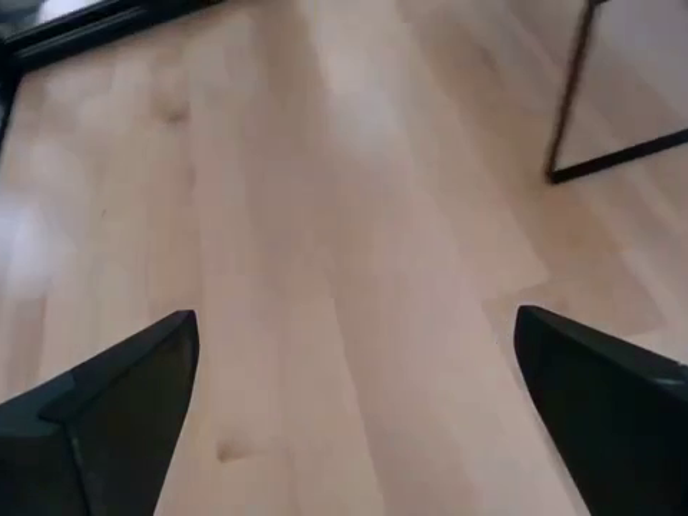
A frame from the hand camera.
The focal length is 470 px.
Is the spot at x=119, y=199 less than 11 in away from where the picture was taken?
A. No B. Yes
A
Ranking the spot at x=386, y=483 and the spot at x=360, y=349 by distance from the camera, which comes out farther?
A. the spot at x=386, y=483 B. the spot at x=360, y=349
B
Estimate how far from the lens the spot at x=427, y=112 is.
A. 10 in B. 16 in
B
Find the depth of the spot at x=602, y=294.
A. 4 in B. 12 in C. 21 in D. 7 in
B
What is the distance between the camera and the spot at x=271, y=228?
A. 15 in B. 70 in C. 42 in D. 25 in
A
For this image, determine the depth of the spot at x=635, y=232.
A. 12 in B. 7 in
A
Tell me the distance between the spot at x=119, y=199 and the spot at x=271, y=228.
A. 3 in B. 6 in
B
